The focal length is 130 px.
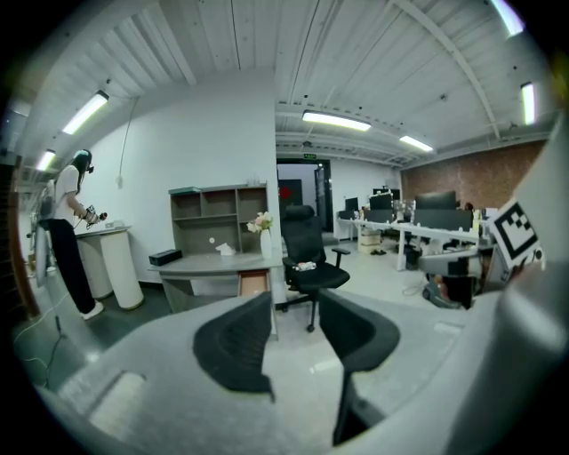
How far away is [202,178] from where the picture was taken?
1.082 m

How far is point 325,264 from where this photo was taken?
1.448 m

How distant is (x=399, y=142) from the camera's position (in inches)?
102.42

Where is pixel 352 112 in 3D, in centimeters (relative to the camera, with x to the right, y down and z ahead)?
(114.9, -209.2, 189.9)

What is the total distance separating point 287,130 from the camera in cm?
249.1

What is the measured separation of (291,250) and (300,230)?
256mm

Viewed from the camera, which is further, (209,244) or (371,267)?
(371,267)

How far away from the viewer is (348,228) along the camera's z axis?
408.7 centimetres

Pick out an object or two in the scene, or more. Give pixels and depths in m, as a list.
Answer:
- desk (213, 262): 0.875 m

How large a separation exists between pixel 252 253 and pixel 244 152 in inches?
36.48

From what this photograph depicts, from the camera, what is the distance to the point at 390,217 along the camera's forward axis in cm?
198.2

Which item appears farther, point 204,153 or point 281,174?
point 281,174

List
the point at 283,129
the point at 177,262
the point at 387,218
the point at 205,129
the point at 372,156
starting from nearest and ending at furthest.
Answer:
the point at 177,262 → the point at 205,129 → the point at 387,218 → the point at 283,129 → the point at 372,156

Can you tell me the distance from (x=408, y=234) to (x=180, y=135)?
4.325m

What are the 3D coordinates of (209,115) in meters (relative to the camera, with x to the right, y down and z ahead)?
(-0.822, -1.120, 1.014)

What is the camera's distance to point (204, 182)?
1.089 m

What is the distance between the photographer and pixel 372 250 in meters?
2.763

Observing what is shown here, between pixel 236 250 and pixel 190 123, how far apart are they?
1408 millimetres
